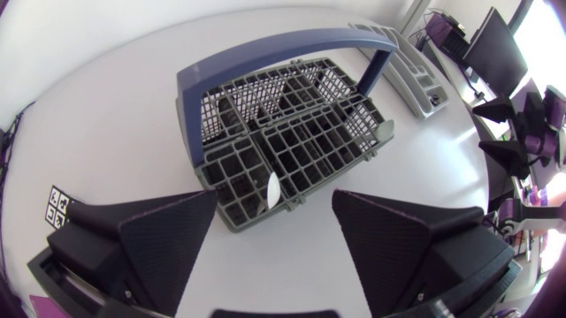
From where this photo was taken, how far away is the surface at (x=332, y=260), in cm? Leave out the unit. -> 24.8
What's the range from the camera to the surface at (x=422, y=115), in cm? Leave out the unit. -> 40.1
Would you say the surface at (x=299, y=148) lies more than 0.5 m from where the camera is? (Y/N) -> N
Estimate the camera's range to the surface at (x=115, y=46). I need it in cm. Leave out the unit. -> 37.9
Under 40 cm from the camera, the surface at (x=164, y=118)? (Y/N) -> Y
